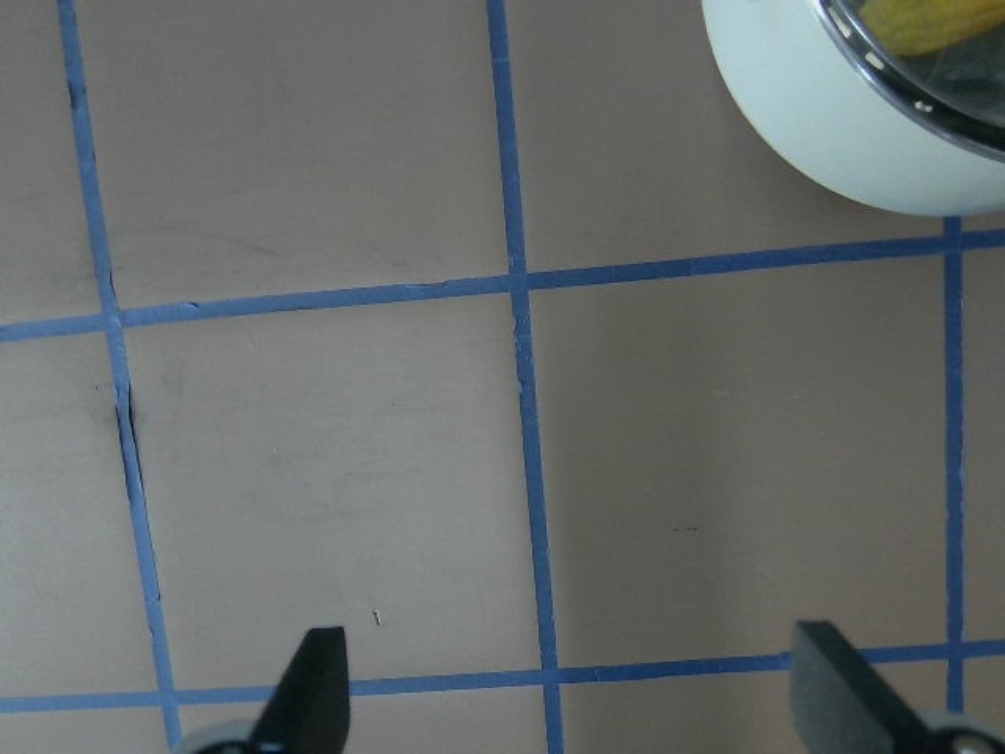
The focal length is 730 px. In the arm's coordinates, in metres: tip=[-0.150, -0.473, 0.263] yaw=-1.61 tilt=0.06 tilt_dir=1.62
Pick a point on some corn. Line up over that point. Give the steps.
Corn: at (908, 27)
Spot straight below the gripper: (553, 428)
Offset right in the image ≈ 0.159 m
Offset up in the image ≈ 0.194 m
Image right, in the arm's axes = (cos(yaw), sin(yaw)) = (cos(-1.61), sin(-1.61)) = (-0.039, -0.999)
Image up, in the arm's axes = (-sin(yaw), cos(yaw)) = (0.999, -0.039)
Move = offset right × image right + offset up × image up = 0.159 × (-0.039, -0.999) + 0.194 × (0.999, -0.039) = (0.188, -0.166) m
New position = tip + move = (-0.150, -0.473) + (0.188, -0.166) = (0.038, -0.639) m
Length of the move = √(0.188² + (-0.166)²) = 0.251 m
Lined up to begin with (within 0.02 m)? 0.251 ≥ 0.02, so no
